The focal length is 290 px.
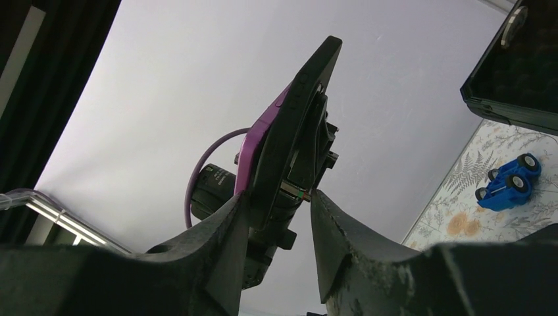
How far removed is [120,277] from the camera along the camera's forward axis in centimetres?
3.8

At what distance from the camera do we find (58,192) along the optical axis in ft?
2.684

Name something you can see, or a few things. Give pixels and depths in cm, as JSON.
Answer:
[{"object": "purple phone", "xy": [256, 131], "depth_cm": 13.0}]

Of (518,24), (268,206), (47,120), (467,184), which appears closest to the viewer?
(268,206)

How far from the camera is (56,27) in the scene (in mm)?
1814

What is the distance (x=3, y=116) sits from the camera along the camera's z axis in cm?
171.0

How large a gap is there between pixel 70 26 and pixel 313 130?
2.290m

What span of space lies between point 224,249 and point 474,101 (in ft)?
0.994

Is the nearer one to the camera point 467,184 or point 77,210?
point 467,184

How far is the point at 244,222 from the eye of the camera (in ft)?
0.416

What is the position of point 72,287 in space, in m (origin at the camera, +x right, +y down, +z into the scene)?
(-0.023, 0.014, 0.031)

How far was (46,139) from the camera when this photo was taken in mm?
2033

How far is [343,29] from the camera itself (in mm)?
693

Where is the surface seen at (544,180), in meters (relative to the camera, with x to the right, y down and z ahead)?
(0.348, 0.026, 0.373)

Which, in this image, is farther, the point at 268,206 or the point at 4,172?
the point at 4,172

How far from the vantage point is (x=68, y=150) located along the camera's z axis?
0.801m

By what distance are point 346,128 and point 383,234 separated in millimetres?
290

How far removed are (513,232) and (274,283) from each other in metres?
0.571
